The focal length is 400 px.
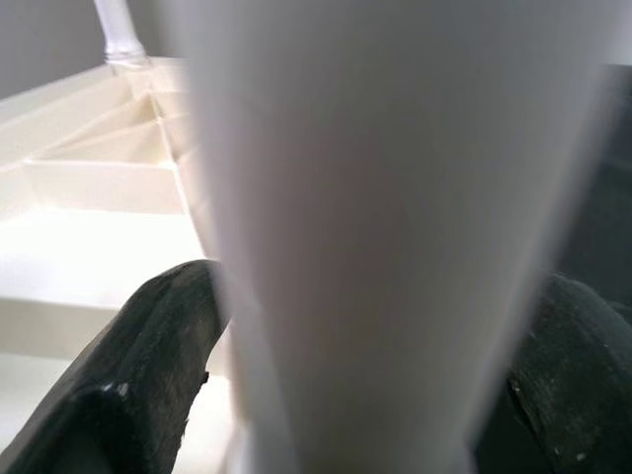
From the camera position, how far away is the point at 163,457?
0.209 feet

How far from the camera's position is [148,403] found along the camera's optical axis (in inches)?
2.42

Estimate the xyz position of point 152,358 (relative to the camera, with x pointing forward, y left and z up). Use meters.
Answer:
(0.063, 0.026, -0.020)

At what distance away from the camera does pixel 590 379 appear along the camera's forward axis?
0.062 meters

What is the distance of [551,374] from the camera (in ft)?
0.226

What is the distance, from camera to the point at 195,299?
7.6cm

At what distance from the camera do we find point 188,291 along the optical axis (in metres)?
0.075

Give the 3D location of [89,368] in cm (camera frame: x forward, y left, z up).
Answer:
(5.9, 3.4, -2.0)

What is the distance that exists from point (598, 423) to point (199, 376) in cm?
7.0

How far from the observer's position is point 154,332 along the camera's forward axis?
0.065 meters

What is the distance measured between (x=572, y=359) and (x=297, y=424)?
0.153 ft

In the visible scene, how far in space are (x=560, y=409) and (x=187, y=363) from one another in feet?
0.214

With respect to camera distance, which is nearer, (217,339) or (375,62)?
(375,62)

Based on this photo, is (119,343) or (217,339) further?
(217,339)

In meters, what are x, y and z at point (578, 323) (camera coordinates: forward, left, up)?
(0.067, -0.044, -0.015)

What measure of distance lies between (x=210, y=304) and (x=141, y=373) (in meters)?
0.022

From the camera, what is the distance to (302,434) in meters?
0.066

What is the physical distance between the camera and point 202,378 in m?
0.088

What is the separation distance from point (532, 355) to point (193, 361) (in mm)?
63

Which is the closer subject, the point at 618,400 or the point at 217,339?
the point at 618,400
